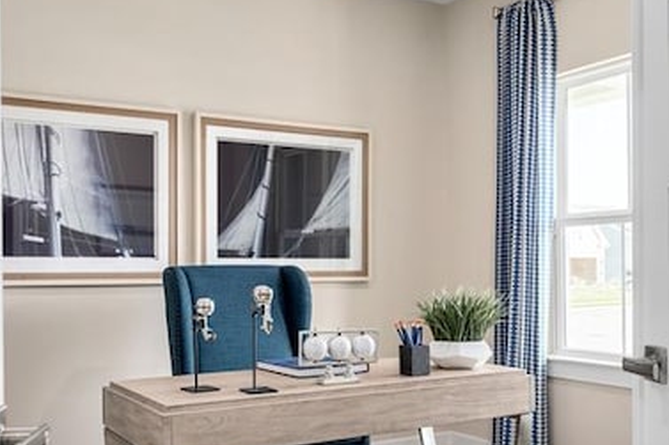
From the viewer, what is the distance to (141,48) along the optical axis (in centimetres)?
360

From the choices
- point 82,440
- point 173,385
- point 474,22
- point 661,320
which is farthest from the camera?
point 474,22

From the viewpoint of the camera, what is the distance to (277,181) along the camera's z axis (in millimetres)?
3940

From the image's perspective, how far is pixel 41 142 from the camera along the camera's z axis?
331cm

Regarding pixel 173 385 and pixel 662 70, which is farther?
pixel 173 385

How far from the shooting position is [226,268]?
3.08m

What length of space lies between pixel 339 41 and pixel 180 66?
1.00 m

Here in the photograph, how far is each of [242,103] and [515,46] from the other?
59.1 inches

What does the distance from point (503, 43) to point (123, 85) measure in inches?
81.3

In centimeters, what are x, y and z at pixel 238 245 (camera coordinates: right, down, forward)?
(-51, 13, 380)

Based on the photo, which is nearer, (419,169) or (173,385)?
(173,385)

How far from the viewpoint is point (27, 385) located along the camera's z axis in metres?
3.21

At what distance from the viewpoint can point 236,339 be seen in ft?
9.78

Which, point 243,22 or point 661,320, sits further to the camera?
point 243,22

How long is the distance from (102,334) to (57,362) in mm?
243

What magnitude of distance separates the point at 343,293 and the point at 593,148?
5.12ft

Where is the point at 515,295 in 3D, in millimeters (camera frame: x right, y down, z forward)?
(965, 392, 3813)

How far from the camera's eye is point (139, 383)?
233 centimetres

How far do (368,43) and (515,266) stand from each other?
5.20ft

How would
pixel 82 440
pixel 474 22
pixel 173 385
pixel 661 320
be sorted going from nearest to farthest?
pixel 661 320 → pixel 173 385 → pixel 82 440 → pixel 474 22

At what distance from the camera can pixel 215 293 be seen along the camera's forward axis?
298 cm

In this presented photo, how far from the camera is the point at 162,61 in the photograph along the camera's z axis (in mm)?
3651

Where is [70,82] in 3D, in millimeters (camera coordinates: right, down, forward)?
(-1263, -666, 3410)
